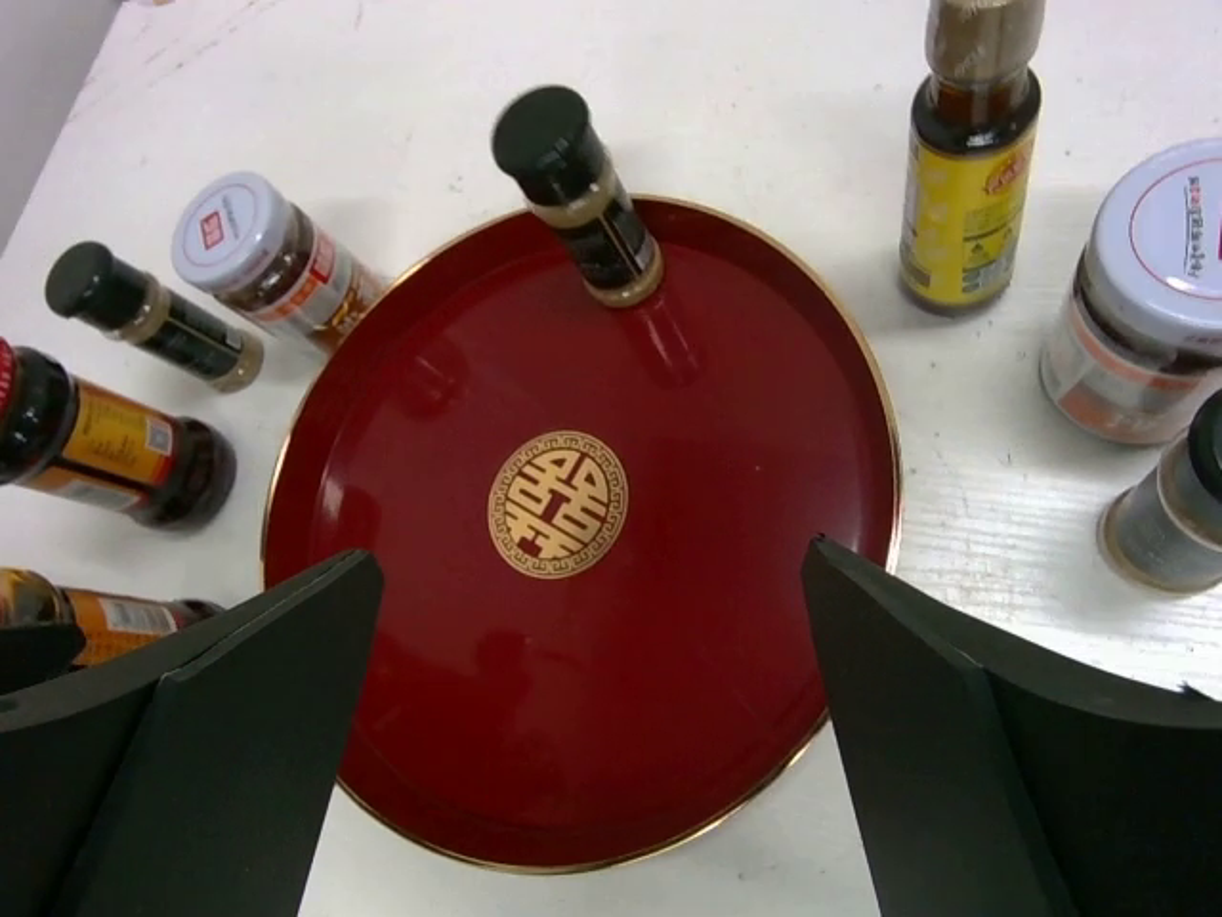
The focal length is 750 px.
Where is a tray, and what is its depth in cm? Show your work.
Position in the image: (764, 574)
Edges: (376, 816), (786, 250)
Span in pixels = √((786 - 376)² + (816 - 250)²) = 699 px
True span ≈ 29.5 cm
Distance from the camera = focal length · true span / span in pixels = 750 · 29.5 / 699 = 31.7 cm
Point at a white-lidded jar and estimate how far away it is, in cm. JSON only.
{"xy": [1146, 287], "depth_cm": 20.4}
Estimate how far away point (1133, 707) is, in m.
0.067
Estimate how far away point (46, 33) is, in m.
0.674
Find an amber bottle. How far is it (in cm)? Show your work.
Position in the image: (974, 153)
Edges: (909, 142), (1030, 162)
Span in pixels = √((1030 - 909)² + (162 - 142)²) = 123 px
True span ≈ 3.8 cm
Distance from the camera = focal length · true span / span in pixels = 750 · 3.8 / 123 = 23.2 cm
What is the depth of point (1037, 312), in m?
0.304
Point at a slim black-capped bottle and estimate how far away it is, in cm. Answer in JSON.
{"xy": [144, 316], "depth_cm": 38.4}
